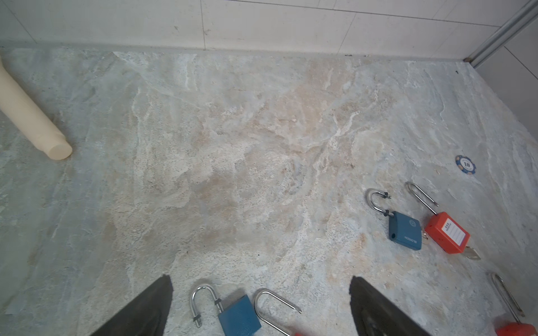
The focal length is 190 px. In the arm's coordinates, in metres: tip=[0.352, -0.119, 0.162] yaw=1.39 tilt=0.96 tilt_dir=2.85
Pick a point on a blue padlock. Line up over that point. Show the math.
Blue padlock: at (238, 317)
Going straight down, the gripper lands at: (237, 286)
Gap right in the image ≈ 0.001 m
Gap up in the image ≈ -0.027 m
Image right, in the arm's axes = (cos(yaw), sin(yaw)) = (cos(1.39), sin(1.39)) = (0.180, 0.984)
Image up, in the arm's axes = (-sin(yaw), cos(yaw)) = (-0.984, 0.180)
Move = gap right × image right + gap up × image up = 0.001 × (0.180, 0.984) + (-0.027) × (-0.984, 0.180) = (0.027, -0.004) m
Goal = tip + move = (0.352, -0.119) + (0.027, -0.004) = (0.379, -0.123) m
Distance to move = √(0.027² + (-0.004)²) = 0.027 m
Lined up to begin with (within 0.02 m)? 0.027 ≥ 0.02, so no
